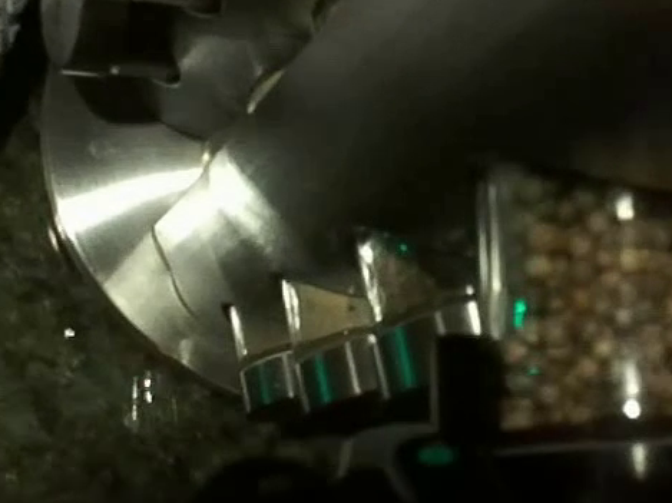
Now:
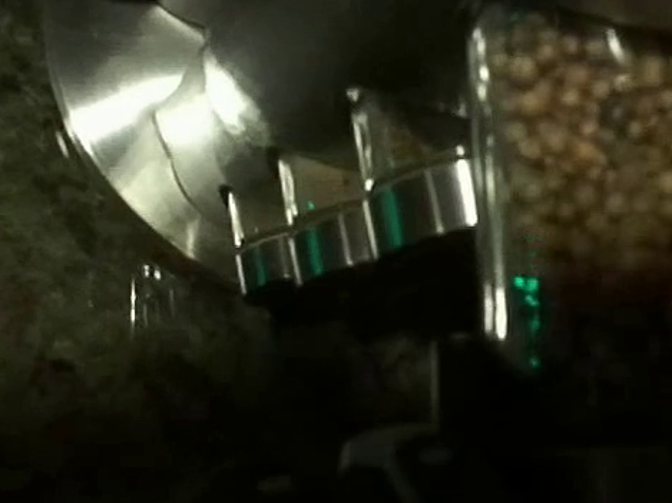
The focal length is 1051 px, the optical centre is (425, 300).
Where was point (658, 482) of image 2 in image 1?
moved
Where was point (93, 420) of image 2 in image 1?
out of view
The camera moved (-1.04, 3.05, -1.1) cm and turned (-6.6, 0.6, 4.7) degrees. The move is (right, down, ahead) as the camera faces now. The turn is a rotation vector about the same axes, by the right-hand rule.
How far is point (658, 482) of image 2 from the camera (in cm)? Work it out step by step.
Match in image 1: it moved, so can't triangulate
Depth by eye ≈ 13.4 cm
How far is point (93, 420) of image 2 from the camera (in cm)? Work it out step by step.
Match in image 1: out of view, so can't triangulate
Depth by eye ≈ 36.0 cm
